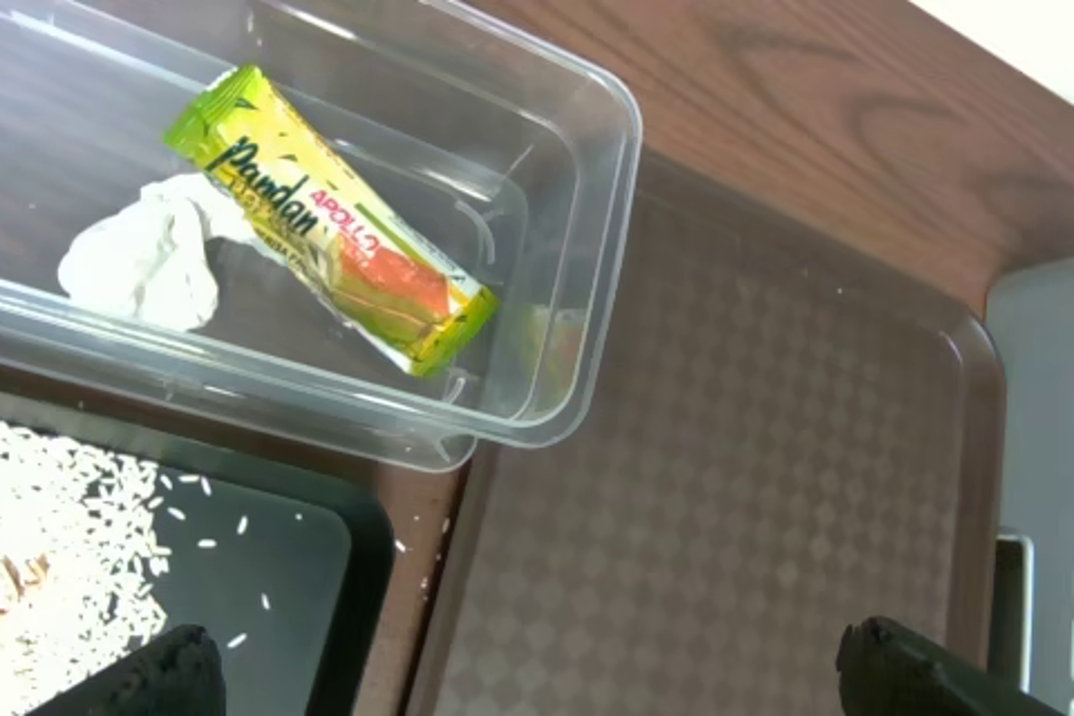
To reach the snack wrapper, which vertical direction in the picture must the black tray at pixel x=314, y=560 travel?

up

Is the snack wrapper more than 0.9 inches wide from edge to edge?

yes

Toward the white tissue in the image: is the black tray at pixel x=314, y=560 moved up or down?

up

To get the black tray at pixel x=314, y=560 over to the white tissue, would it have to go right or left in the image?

left

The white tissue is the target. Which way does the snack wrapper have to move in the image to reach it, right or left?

left

